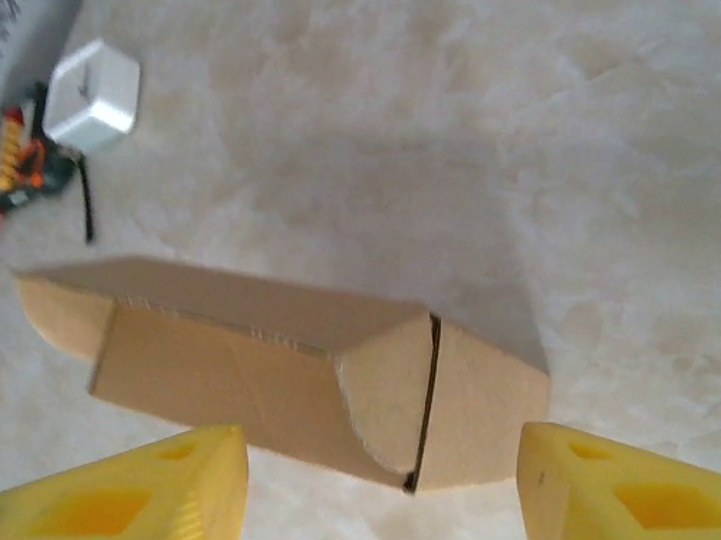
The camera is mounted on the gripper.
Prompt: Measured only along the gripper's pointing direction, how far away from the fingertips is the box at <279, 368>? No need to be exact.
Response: Looking down the gripper's axis, the fingertips are behind the box at <279, 368> by 0.08 meters.

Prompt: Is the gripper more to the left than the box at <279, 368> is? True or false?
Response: false

